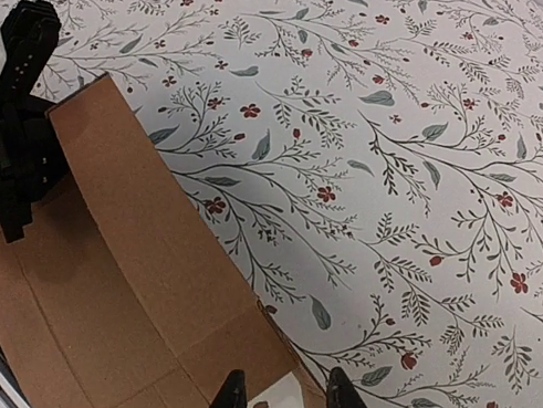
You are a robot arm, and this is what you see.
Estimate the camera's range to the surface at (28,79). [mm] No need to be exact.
Around 163 mm
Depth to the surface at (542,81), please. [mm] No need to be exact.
Around 348 mm
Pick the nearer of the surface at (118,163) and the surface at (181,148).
The surface at (118,163)
